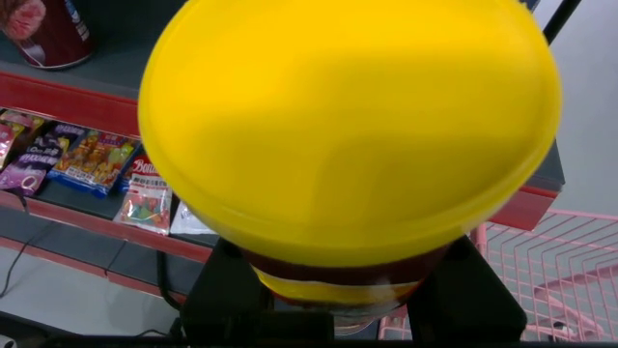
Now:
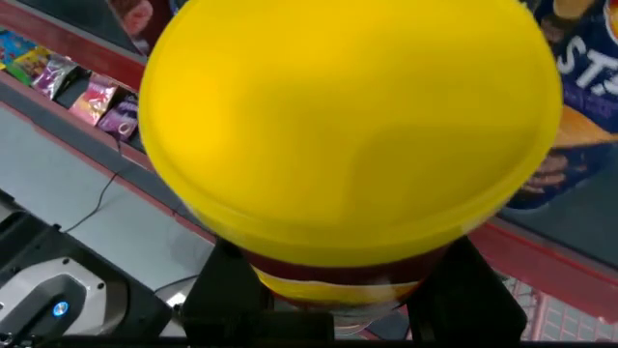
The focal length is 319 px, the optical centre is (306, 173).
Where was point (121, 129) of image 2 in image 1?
[24, 183]
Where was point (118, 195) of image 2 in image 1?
[31, 269]
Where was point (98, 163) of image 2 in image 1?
[0, 237]
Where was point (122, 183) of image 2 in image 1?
[35, 253]
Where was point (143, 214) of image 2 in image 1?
[68, 282]
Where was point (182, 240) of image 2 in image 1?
[122, 300]
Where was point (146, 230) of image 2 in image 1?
[74, 300]
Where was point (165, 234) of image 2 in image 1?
[99, 299]
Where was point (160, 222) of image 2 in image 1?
[91, 287]
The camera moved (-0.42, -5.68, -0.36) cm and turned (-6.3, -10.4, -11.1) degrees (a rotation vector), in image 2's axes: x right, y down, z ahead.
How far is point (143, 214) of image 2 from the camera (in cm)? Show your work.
Match in image 1: (68, 282)
Lens distortion: small
Without the rotation = (68, 282) rotated by (6.3, 10.4, 11.1) degrees = (141, 199)
Disparity in y = 199 − 214 = -15 px
Pixels from centre = 199 − 173 = 26 px
Depth = (focal length × move down − pixels from centre × move ahead) / disparity = (319 × (-5.68) − 26 × (-0.36)) / (-15) = (-1811.92 − (-9.36)) / (-15) = -1802.56 / (-15) = 120.2 cm
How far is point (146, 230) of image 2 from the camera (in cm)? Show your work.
Match in image 1: (74, 300)
Lens distortion: small
Without the rotation = (74, 300) rotated by (6.3, 10.4, 11.1) degrees = (144, 215)
Disparity in y = 215 − 230 = -15 px
Pixels from centre = 215 − 173 = 42 px
Depth = (focal length × move down − pixels from centre × move ahead) / disparity = (319 × (-5.68) − 42 × (-0.36)) / (-15) = (-1811.92 − (-15.12)) / (-15) = -1796.8 / (-15) = 119.8 cm
